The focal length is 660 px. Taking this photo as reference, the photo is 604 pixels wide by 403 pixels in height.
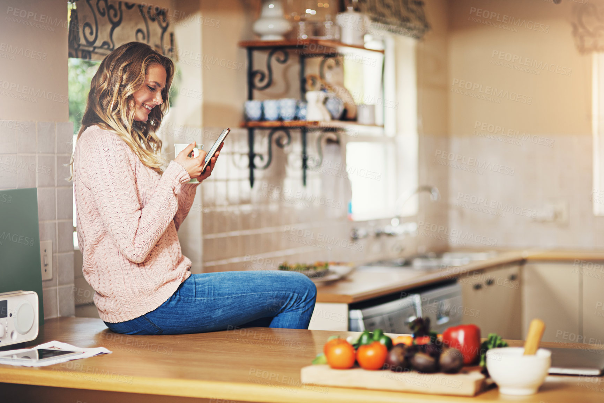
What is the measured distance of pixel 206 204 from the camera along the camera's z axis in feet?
9.21

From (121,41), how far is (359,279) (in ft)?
4.79

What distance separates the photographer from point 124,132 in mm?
1814

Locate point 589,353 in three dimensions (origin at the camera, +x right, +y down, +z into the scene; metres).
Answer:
(0.68, 0.36, 1.56)

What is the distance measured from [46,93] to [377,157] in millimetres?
2330

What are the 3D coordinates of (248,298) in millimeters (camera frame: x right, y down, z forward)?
(-150, 273, 1851)

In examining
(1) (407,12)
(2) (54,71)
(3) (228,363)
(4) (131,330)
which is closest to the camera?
(3) (228,363)

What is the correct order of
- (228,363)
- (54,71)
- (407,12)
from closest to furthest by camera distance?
1. (228,363)
2. (54,71)
3. (407,12)

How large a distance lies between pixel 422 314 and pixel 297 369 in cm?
162

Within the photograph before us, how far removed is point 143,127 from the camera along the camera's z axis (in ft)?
6.61

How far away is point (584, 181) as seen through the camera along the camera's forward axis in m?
4.16

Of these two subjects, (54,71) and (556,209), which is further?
(556,209)

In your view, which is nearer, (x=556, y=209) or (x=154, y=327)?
(x=154, y=327)

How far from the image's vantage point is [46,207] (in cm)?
218

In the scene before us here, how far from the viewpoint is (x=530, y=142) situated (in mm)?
4297

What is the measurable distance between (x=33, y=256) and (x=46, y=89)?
21.7 inches

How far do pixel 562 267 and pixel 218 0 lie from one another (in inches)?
97.6

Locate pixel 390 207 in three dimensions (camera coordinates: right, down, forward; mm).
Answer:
(561, 40, 4172)

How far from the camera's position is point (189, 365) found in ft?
5.07

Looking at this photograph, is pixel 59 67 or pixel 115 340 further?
pixel 59 67

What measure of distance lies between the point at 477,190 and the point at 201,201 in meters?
2.36

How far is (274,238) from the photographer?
10.4ft

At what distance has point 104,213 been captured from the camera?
1.71 meters
